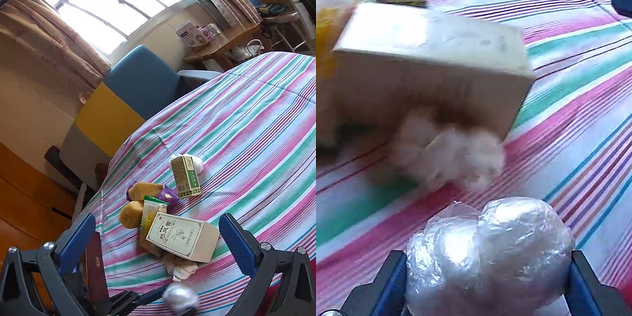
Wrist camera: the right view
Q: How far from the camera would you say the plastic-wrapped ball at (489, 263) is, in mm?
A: Roughly 104 millimetres
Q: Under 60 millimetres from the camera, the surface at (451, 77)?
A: No
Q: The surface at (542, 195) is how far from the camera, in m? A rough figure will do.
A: Roughly 0.18 metres
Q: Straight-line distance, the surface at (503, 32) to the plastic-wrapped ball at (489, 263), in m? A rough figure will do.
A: Roughly 0.13 metres
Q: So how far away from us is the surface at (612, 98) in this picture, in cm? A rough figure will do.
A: Roughly 26 centimetres
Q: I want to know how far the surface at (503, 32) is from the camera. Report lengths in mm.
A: Roughly 177 millimetres
